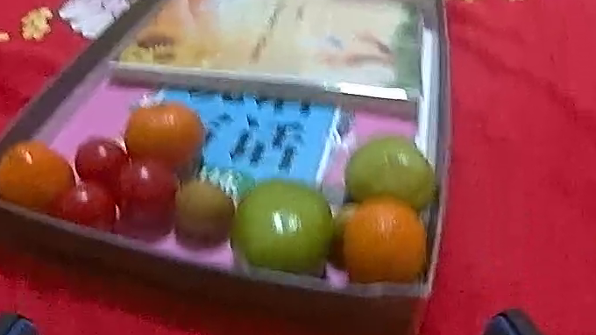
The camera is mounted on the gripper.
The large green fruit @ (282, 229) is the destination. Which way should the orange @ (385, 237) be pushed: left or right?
Left.

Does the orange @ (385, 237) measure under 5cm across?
Yep.

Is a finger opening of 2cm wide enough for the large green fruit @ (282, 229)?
Nope.

